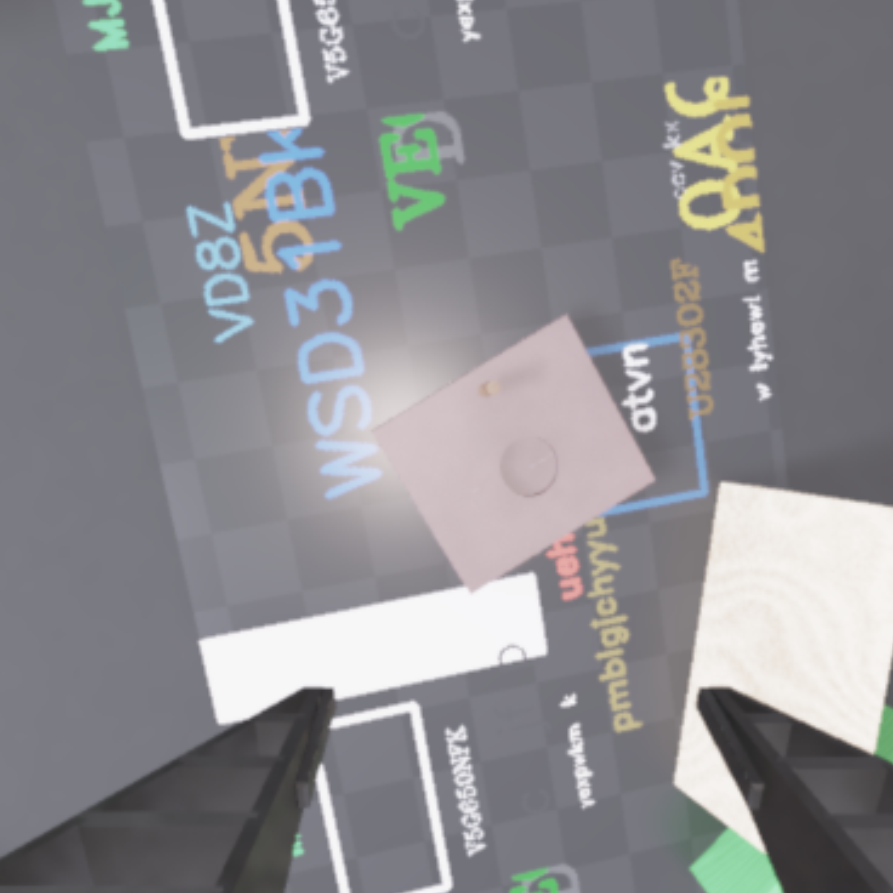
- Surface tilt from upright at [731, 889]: 0°
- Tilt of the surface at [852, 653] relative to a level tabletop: 75°
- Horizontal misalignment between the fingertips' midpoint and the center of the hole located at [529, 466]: 2.2 inches
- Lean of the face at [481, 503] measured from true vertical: 90°
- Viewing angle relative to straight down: 7°
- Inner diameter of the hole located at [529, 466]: 1.1 inches
